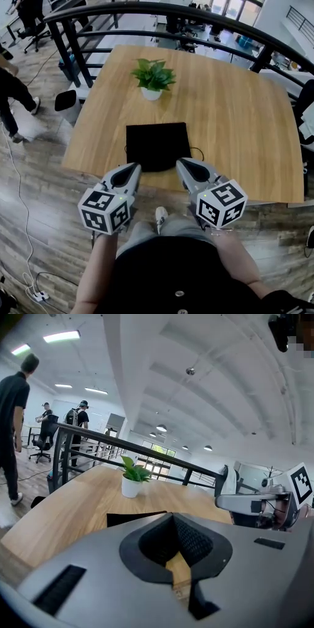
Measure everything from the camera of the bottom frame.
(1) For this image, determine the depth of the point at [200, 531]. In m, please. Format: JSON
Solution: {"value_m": 0.062}
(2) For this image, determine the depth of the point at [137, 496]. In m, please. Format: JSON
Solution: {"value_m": 0.485}
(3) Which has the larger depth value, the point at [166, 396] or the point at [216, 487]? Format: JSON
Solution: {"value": "point at [166, 396]"}
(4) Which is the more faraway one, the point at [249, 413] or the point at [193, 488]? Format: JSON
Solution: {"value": "point at [249, 413]"}
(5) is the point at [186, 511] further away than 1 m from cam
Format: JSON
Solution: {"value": false}
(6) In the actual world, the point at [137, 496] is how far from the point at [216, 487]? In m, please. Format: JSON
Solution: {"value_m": 0.931}
